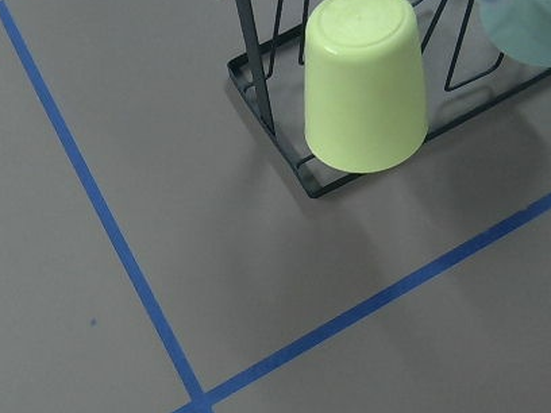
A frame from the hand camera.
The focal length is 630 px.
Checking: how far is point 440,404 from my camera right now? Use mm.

423 mm

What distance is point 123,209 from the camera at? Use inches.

19.1 in

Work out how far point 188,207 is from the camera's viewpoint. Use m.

0.481 m

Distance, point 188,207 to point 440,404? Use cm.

23.0 cm

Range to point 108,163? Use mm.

498 mm

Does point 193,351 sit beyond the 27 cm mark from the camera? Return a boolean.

True

